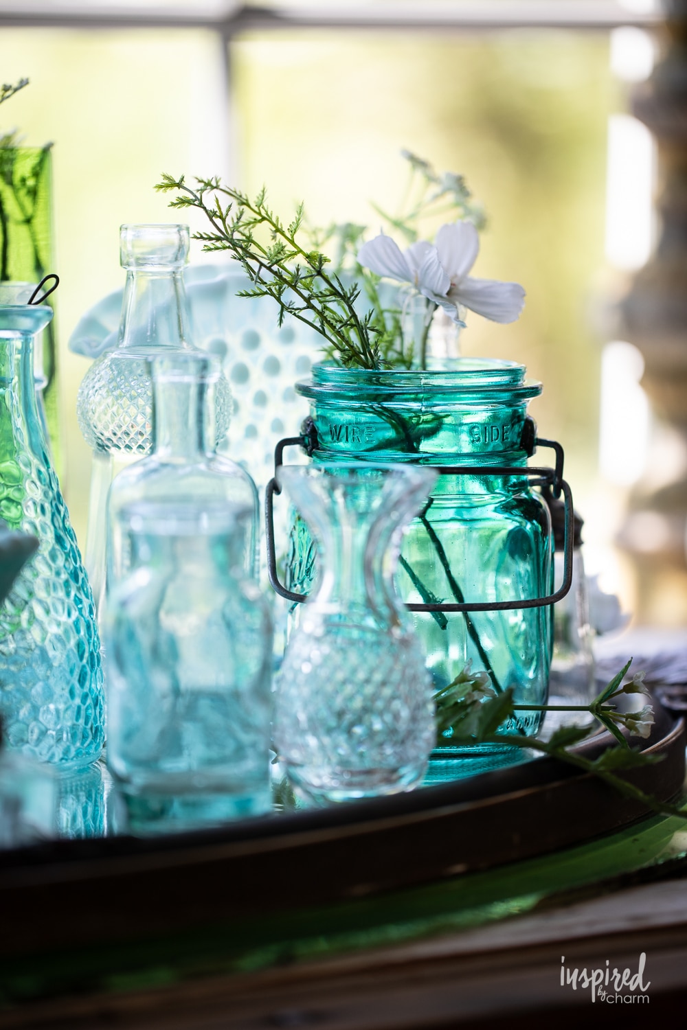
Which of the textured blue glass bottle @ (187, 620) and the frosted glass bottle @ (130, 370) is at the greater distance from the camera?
frosted glass bottle

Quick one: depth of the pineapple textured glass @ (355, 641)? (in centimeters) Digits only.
51.2

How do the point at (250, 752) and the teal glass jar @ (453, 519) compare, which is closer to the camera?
point at (250, 752)

